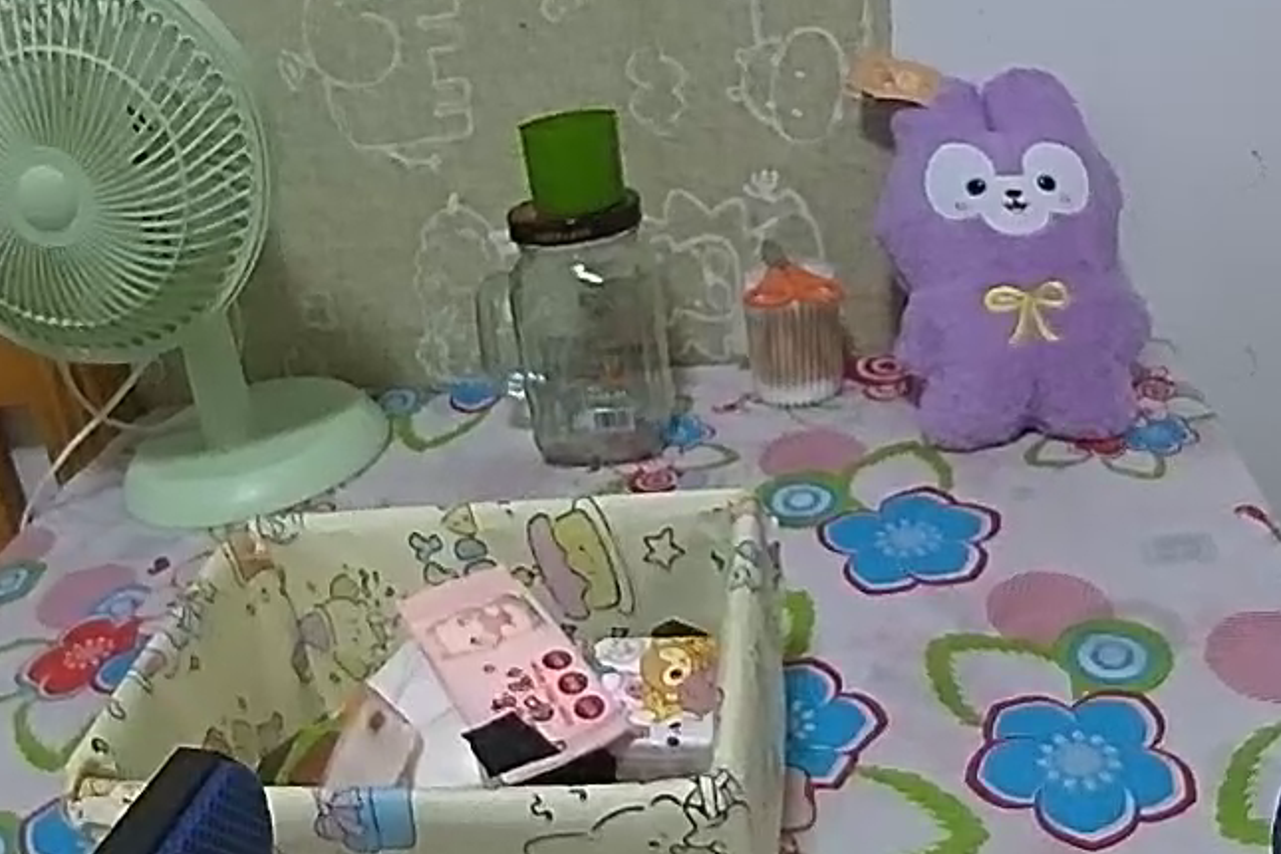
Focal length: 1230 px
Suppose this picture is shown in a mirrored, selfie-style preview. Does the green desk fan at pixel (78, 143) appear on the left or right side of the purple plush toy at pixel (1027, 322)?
Right
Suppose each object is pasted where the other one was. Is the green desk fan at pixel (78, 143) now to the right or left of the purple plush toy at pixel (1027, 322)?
Right
